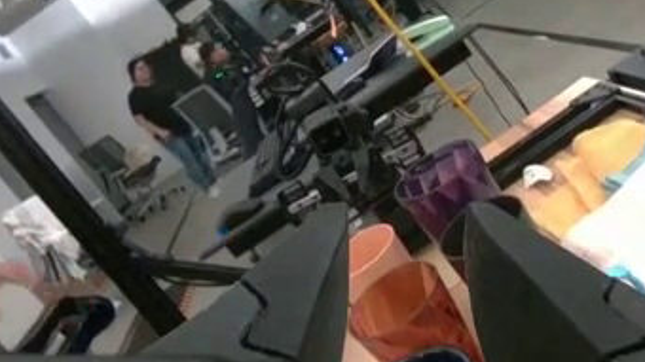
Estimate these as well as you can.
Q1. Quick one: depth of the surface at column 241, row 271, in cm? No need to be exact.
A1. 94

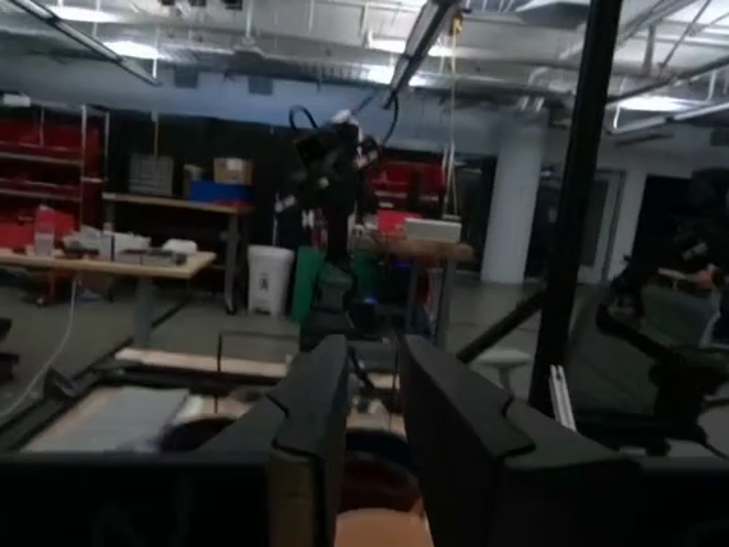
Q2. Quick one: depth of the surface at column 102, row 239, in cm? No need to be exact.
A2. 268

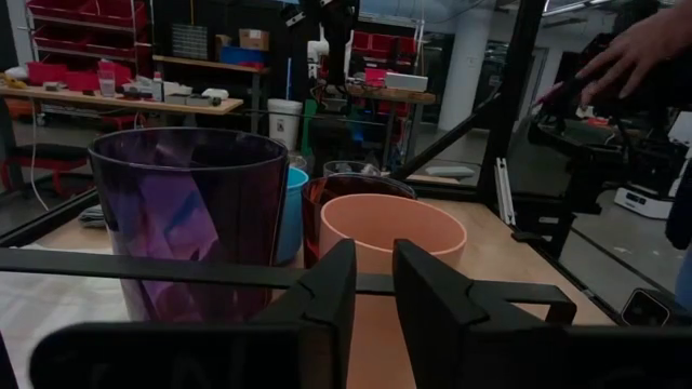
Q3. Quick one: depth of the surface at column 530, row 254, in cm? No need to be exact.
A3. 57

